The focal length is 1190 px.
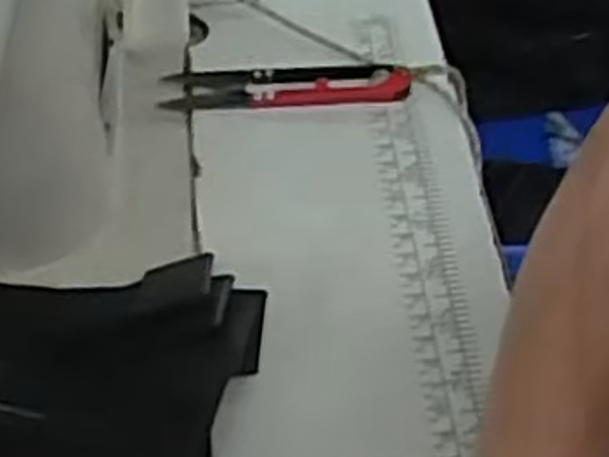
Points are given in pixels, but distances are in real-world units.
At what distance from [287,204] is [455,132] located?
0.268 feet

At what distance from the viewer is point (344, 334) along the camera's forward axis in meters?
0.42

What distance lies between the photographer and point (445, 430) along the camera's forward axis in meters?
0.40

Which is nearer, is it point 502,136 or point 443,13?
point 443,13

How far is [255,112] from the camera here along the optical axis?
502 mm

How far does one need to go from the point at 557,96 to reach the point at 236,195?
462 millimetres

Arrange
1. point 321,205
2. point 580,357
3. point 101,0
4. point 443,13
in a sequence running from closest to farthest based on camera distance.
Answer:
point 580,357 < point 321,205 < point 101,0 < point 443,13

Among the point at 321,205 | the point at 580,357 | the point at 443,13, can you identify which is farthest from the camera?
the point at 443,13

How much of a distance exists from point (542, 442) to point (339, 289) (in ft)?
0.38

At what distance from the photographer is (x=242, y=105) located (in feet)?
1.66

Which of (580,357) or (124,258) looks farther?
(124,258)

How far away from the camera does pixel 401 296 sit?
433mm

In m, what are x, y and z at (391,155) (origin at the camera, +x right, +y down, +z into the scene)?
(0.036, -0.030, 0.485)

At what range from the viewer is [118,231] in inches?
18.06

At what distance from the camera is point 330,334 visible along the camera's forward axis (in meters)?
0.42

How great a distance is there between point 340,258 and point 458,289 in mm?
46

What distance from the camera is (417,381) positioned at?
1.342ft

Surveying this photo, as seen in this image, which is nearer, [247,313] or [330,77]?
[247,313]

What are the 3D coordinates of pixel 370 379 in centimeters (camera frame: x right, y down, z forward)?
(2.3, 5.2, 41.0)

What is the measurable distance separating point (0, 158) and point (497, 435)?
0.632 feet

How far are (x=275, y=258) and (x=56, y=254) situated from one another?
8.0 cm

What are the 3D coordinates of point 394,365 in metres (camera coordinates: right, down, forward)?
(0.031, 0.048, 0.413)

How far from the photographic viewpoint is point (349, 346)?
41.7 cm
